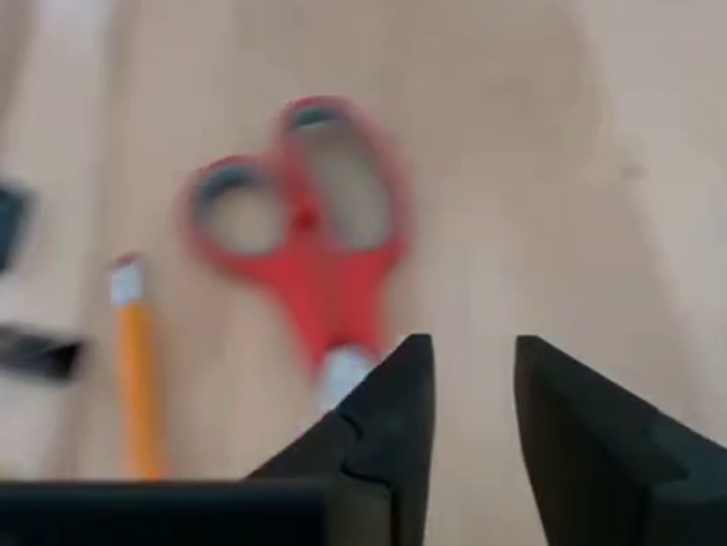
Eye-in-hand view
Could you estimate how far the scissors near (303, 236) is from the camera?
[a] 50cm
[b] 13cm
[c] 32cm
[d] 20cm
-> d
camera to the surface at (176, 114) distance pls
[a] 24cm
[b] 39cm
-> a
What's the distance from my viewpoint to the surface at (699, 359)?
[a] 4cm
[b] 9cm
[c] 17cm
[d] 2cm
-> c
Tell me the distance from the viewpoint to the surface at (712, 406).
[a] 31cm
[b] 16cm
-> b
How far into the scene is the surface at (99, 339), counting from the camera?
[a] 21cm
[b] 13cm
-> a
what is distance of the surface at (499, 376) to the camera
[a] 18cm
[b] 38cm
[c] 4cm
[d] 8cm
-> a
